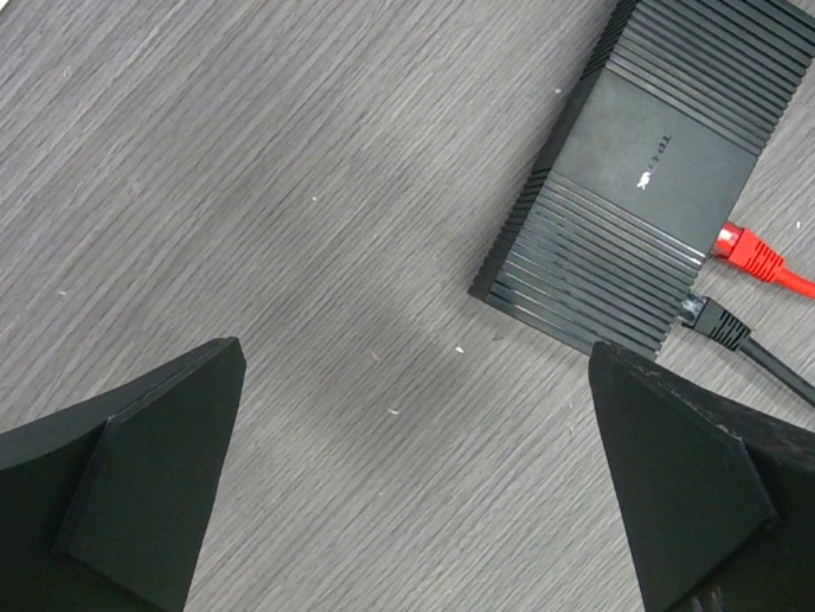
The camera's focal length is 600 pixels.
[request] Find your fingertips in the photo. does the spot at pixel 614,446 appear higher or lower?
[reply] lower
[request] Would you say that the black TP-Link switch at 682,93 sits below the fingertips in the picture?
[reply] no
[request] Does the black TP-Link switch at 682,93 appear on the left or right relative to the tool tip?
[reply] right
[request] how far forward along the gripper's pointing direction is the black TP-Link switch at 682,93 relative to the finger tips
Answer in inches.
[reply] 3.8
